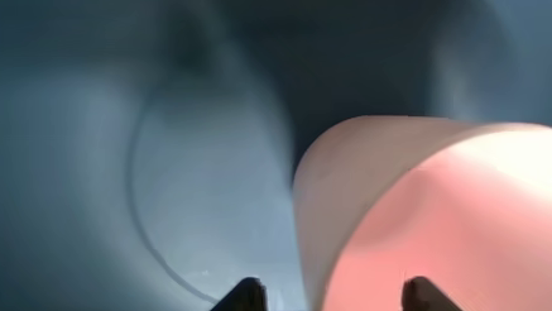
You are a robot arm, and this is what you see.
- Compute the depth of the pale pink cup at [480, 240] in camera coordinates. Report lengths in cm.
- About 12.7 centimetres
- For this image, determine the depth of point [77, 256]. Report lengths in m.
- About 0.146 metres
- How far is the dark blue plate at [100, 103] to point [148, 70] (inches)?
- About 0.7 inches
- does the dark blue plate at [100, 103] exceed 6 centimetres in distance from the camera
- Yes
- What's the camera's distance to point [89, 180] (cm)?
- About 14.8 centimetres
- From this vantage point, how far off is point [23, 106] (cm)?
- About 12.0 centimetres
